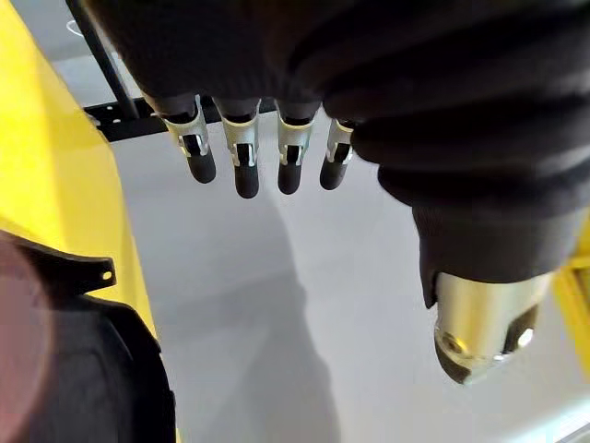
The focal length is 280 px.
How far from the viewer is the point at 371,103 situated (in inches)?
3.06

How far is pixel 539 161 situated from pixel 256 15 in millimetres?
83

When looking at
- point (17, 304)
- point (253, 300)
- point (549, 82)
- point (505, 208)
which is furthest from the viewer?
point (253, 300)

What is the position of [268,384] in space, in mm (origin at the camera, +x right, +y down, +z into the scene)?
(-69, 323, 587)

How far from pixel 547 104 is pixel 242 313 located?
61.8 centimetres

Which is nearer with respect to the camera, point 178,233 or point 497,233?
point 497,233

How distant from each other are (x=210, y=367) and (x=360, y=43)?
639 millimetres

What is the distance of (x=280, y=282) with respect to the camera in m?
0.642

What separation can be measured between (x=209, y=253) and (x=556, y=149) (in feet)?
2.077

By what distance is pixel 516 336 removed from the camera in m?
0.124

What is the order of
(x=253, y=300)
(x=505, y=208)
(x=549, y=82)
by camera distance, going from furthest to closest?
1. (x=253, y=300)
2. (x=505, y=208)
3. (x=549, y=82)

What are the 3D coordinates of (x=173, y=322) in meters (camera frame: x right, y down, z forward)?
(-0.267, 0.193, 0.585)

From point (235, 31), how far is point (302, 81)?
2.8 cm

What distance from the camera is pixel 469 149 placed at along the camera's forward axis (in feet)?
0.239

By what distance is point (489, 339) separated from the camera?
12.6cm

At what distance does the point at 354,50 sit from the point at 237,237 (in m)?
0.609

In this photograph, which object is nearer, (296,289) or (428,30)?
(428,30)

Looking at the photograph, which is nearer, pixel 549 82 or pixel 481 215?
pixel 549 82

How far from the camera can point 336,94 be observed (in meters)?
0.088

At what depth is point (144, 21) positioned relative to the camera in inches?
3.11

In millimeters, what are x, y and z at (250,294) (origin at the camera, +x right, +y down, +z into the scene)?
(-115, 145, 625)

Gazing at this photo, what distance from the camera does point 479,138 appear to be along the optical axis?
7.1 centimetres

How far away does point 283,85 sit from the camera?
0.351 ft
